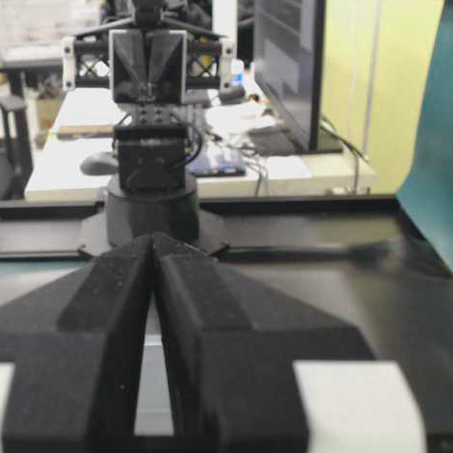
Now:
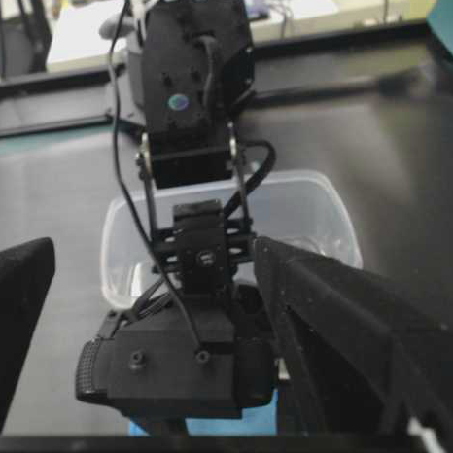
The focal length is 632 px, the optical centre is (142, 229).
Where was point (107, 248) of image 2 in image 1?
hidden
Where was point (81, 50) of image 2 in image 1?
[60, 182]
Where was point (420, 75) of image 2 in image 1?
[389, 248]
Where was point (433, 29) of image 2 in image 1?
[401, 205]
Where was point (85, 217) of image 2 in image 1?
hidden
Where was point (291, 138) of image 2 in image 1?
hidden
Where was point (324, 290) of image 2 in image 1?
on the gripper
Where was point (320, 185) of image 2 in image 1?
hidden
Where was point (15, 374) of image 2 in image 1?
on the gripper
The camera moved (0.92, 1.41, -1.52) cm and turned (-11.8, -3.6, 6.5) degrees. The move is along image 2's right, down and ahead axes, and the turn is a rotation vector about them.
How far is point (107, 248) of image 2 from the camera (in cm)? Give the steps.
Same point in image 1: hidden, so can't triangulate
Depth: about 50.3 cm
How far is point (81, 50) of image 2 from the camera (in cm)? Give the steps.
Same point in image 1: (60, 182)
Lens distortion: small
Without the rotation = (60, 182) rotated by (11.8, 3.6, -6.5) degrees = (85, 56)
Disparity in y = 56 - 50 = 6 px, too small to triangulate
Depth: about 107.8 cm
